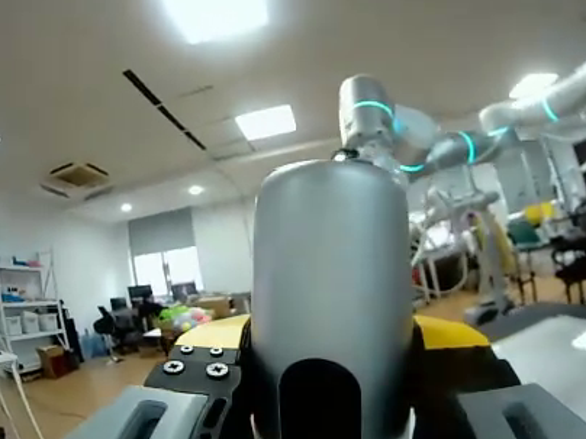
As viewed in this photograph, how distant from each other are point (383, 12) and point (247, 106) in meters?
1.599

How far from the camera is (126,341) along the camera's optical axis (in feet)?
13.661

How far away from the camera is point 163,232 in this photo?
5.184m

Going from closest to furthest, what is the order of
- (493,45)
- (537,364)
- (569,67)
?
(537,364)
(493,45)
(569,67)

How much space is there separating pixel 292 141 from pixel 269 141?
0.314m

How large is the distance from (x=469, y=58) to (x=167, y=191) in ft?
14.608

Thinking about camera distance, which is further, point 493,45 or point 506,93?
point 506,93

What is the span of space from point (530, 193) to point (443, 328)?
222.19 inches

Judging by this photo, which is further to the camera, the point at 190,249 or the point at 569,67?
the point at 190,249

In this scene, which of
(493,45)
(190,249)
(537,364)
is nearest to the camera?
(537,364)

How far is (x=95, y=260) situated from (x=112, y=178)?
1730 mm

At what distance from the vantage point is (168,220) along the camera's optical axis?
522.0 centimetres

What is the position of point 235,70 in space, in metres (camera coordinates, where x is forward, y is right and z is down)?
(2.297, -0.507, -1.209)

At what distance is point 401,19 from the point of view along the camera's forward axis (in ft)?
6.271

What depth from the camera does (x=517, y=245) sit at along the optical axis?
2.078 metres

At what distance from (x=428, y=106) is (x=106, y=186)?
464.8cm

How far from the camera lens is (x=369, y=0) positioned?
170.6 cm

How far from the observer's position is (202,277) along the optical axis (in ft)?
16.611

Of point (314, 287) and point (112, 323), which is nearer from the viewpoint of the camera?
point (314, 287)

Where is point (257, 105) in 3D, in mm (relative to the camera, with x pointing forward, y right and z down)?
(2908, -377, -1128)

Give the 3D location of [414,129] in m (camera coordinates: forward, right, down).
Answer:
(0.560, 0.239, -0.178)

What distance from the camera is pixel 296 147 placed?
4.015m

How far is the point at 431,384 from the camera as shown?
2.49 inches
